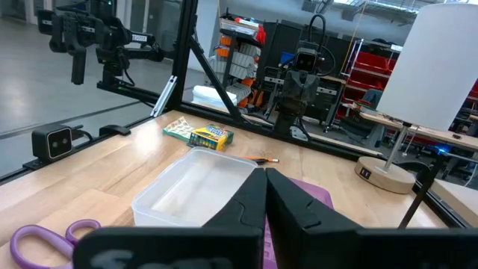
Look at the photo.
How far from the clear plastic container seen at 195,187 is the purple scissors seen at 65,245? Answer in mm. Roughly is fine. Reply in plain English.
Approximately 194 mm.
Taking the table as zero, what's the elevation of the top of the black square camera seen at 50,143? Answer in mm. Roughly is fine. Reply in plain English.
Its top is 54 mm up.
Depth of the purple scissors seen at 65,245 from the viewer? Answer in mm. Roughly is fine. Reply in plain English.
It's 251 mm away.
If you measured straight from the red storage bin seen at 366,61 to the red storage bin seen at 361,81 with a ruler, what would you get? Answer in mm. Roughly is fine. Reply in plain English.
Roughly 298 mm in a straight line.
